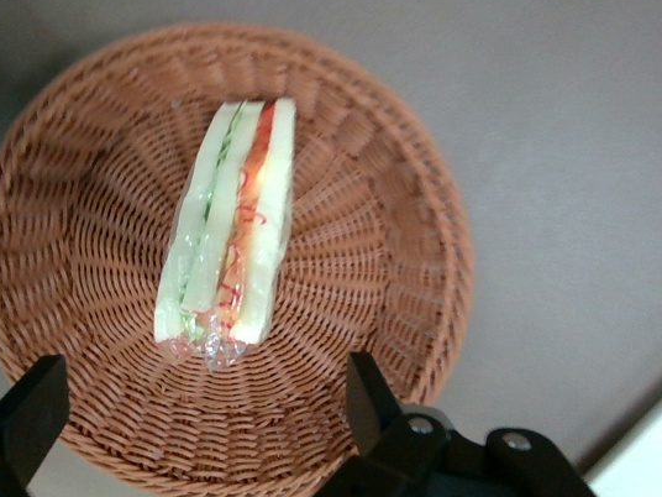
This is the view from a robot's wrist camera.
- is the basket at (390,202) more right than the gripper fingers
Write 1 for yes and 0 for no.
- 1
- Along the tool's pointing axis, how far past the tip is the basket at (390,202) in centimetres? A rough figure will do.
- 14 cm
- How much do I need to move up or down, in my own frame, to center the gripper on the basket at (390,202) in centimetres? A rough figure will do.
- Up: 3 cm
